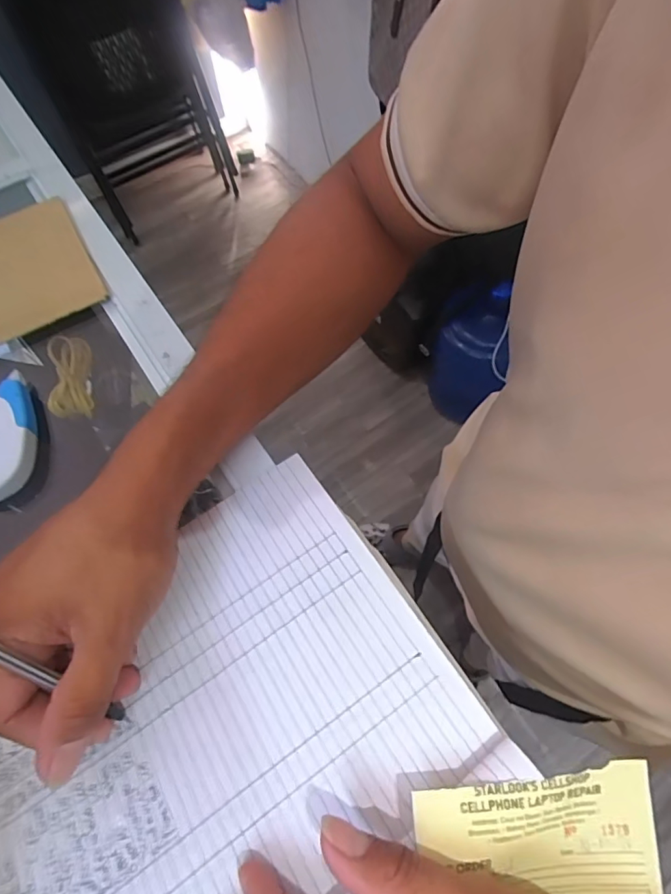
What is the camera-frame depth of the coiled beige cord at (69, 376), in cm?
57.7
